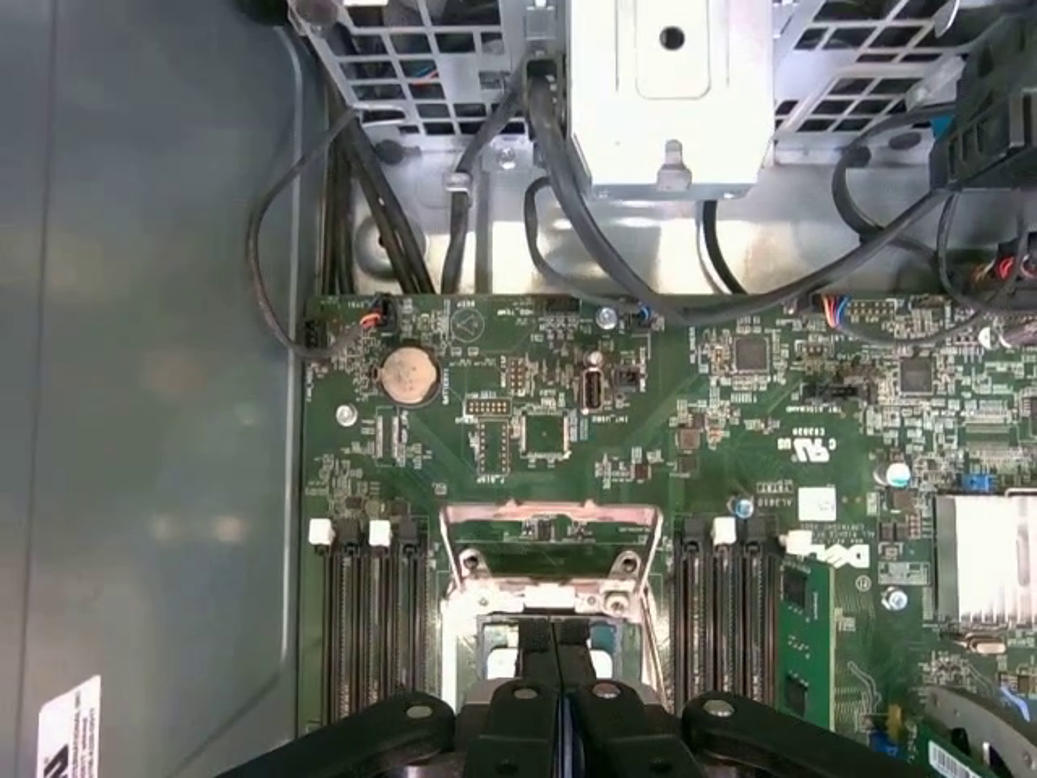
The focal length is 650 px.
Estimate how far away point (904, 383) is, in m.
0.227
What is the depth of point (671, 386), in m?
0.231
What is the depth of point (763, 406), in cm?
22.9
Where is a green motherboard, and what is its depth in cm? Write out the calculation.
Location: (762, 465)
Endpoints: (301, 509), (972, 531)
Size in the image = sqrt((972 - 301)**2 + (531 - 509)**2) = 671 px
Actual size ~ 23.3 cm
Distance from the camera = focal length * actual size / size in the image = 650 * 23.3 / 671 = 22.6 cm
